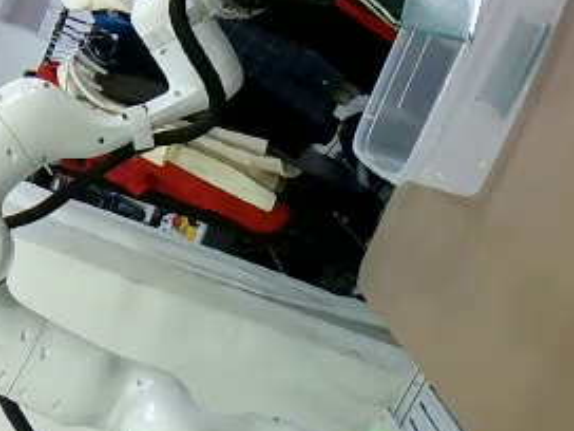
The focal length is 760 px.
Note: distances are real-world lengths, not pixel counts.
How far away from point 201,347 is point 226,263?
40.7 centimetres

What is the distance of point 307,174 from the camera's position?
2.187m

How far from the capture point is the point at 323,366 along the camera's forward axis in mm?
2090

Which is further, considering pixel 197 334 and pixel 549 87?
pixel 197 334

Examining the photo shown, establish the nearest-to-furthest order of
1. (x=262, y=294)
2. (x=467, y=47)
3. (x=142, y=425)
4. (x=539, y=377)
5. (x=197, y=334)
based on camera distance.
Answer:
(x=539, y=377), (x=467, y=47), (x=142, y=425), (x=197, y=334), (x=262, y=294)

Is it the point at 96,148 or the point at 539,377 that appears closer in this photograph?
the point at 539,377

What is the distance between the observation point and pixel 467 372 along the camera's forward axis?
728mm

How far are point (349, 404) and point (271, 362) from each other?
0.270 metres

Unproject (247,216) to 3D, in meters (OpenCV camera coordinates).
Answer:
(-0.112, 0.003, 2.203)

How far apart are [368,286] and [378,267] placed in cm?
3.0

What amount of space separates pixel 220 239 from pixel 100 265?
0.707 meters

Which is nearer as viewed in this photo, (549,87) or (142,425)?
(549,87)

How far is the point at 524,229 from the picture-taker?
728 mm

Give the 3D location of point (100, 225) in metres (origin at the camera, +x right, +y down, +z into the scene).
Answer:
(-0.556, 0.026, 2.229)

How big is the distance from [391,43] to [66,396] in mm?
1418

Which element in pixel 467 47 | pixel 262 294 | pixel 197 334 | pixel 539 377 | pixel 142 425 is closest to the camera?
pixel 539 377

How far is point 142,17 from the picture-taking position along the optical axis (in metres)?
0.925

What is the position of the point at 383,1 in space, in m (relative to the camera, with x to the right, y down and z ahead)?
(0.241, -0.535, 1.845)

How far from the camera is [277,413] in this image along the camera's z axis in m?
2.107

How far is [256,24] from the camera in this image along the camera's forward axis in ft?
6.251

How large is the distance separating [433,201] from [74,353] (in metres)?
0.473

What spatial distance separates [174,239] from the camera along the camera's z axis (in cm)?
239.9

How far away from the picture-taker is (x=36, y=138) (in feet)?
2.814
